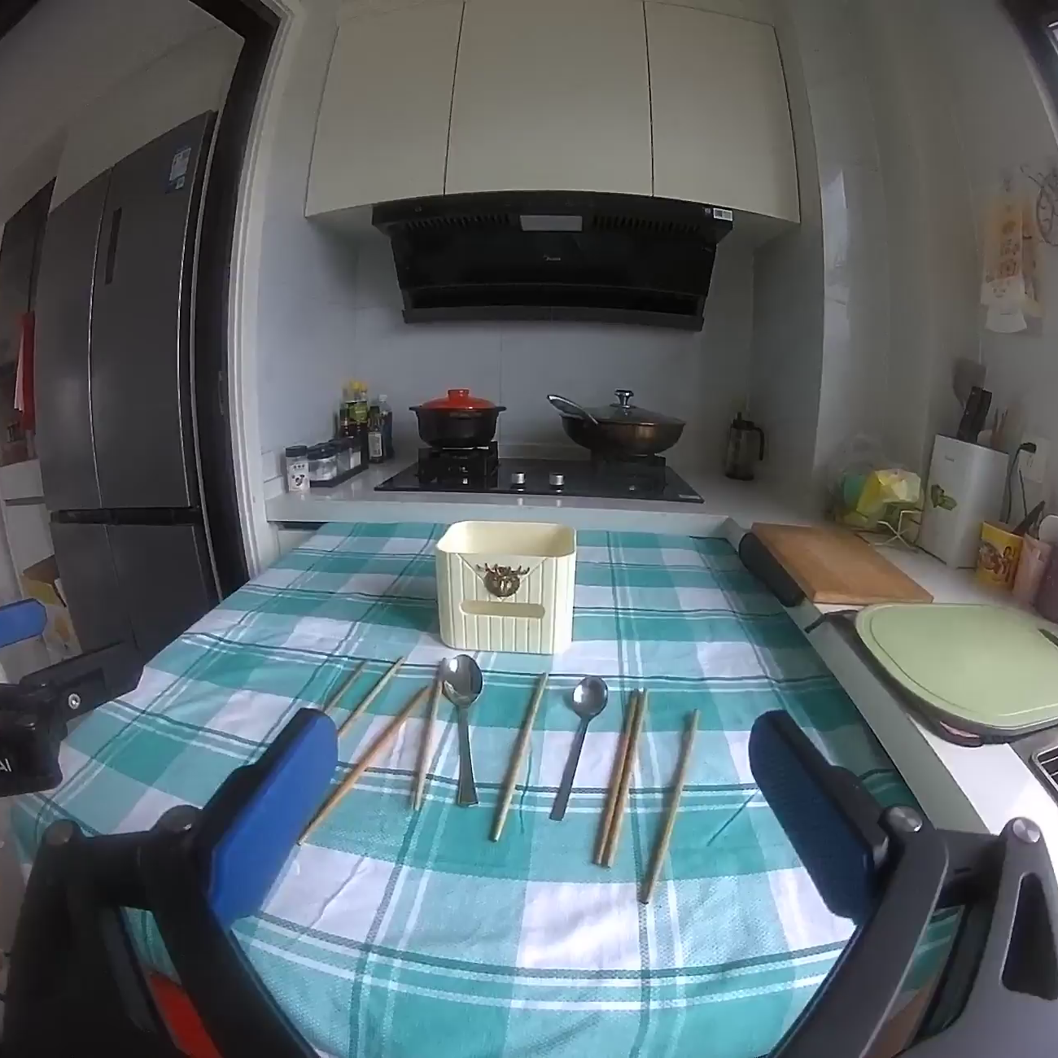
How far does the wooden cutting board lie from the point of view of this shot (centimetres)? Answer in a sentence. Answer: The camera is 68.1 cm from the wooden cutting board.
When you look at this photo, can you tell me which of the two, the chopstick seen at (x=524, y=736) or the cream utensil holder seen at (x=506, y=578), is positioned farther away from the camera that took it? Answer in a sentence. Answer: The cream utensil holder is further.
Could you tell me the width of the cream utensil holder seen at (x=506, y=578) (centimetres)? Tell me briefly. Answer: 15.9 cm
